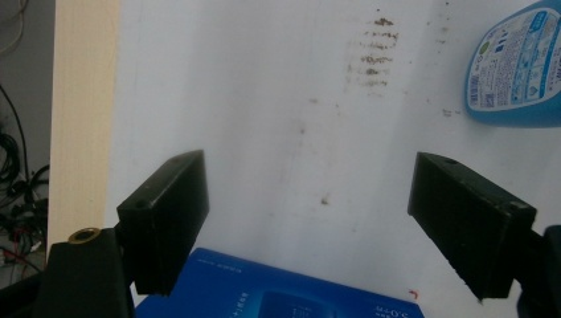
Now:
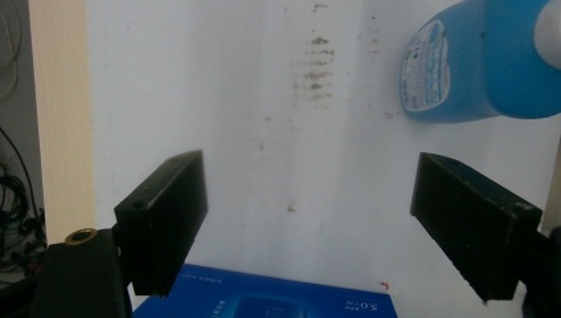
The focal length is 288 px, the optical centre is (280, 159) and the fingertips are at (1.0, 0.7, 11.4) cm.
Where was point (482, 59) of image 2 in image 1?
out of view
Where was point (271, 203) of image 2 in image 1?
[305, 193]
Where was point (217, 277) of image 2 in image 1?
[237, 266]
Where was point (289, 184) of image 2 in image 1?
[326, 175]
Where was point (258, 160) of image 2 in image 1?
[297, 145]
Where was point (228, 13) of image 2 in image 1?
out of view
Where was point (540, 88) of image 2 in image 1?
out of view
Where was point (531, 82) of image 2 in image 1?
out of view
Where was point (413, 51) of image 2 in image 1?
[494, 43]
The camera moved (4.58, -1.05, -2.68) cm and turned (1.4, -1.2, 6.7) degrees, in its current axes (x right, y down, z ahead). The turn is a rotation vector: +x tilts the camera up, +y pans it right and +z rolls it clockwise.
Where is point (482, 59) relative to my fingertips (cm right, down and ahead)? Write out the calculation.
Match in image 1: out of view, so can't triangulate
Depth by eye ≈ 14.2 cm
Right of the camera = (x - centre x) * depth / focal length = (482 - 280) * 14.2 / 288 = 10.0 cm
Down from the camera = (y - centre y) * depth / focal length = (59 - 159) * 14.2 / 288 = -4.9 cm
Offset = (right, down, depth) - fingertips = (10.0, -4.9, 14.2) - (1.0, 0.7, 11.4) = (9.0, -5.6, 2.8) cm
Would closing now pinch that exact spot? no
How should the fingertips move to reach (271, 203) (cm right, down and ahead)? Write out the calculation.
Match in image 1: (305, 193)
Lens distortion: small
Without the rotation = (305, 193) rotated by (-1.4, 1.2, -6.7) degrees = (315, 197)
Parallax in x = 315 - 271 = 44 px
Pixels from centre = 315 - 280 = 35 px
Depth = (focal length * move right - pixels from centre * move ahead) / parallax = (288 * 4.58 - 35 * (-2.68)) / 44 = (1319.04 - (-93.8)) / 44 = 1412.84 / 44 = 32.1 cm
Right of the camera = (x - centre x) * depth / focal length = (271 - 280) * 32.1 / 288 = -1.0 cm
Down from the camera = (y - centre y) * depth / focal length = (203 - 159) * 32.1 / 288 = 4.9 cm
Offset = (right, down, depth) - fingertips = (-1.0, 4.9, 32.1) - (1.0, 0.7, 11.4) = (-2.0, 4.2, 20.7) cm
Would closing now pinch that exact spot? no
